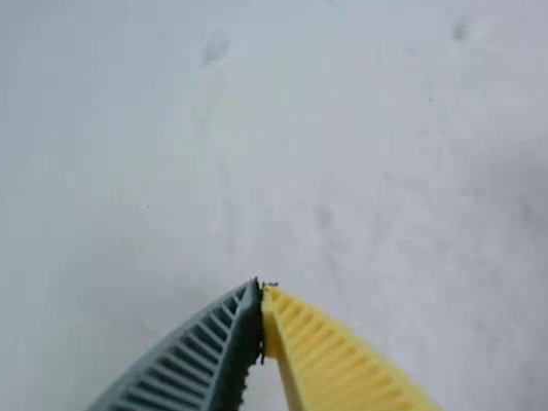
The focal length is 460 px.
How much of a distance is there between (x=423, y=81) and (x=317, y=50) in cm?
6.6

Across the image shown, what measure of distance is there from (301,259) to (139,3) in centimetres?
24.3

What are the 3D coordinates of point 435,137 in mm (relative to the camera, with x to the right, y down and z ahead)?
(76, -32, 217)

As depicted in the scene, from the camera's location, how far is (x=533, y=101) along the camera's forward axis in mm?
214

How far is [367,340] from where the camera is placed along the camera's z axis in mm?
176

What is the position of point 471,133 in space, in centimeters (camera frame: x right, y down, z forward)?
(9.2, -3.4, 21.3)

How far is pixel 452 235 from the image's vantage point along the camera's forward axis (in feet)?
0.62

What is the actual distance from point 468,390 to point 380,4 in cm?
21.8

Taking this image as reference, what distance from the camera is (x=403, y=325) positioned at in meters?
0.17

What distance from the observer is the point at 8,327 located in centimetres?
21.9

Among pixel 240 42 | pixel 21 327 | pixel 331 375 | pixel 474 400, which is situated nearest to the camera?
pixel 331 375

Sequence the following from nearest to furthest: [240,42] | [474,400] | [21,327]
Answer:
[474,400]
[21,327]
[240,42]

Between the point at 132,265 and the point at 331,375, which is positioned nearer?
the point at 331,375

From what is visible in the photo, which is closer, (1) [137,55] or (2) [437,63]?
(2) [437,63]

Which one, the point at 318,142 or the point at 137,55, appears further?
the point at 137,55

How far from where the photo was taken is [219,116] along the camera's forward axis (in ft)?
0.85

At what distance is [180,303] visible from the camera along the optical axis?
0.20 metres

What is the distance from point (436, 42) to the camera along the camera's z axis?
24.8 centimetres

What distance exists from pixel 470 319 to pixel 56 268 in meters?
0.19

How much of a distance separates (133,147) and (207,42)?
86 mm

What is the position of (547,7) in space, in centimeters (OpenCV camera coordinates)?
(14.5, -10.5, 24.2)

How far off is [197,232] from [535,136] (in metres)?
0.16

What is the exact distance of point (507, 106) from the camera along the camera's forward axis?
0.22m
